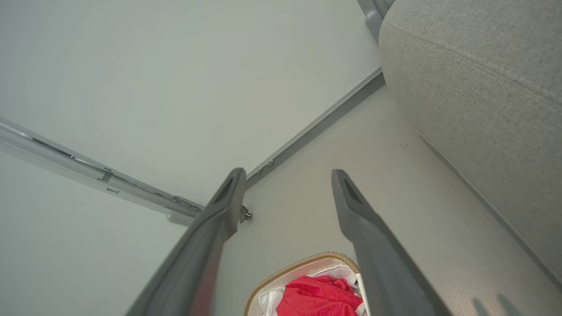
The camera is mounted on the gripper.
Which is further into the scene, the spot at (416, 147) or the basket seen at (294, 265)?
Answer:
The spot at (416, 147)
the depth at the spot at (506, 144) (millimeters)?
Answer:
186 mm
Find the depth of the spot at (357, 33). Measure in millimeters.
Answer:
598 mm
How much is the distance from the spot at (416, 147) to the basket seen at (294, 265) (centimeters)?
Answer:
42.7 cm
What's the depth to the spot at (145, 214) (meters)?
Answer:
0.792 m
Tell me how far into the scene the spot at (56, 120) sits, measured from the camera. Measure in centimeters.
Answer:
62.7 cm
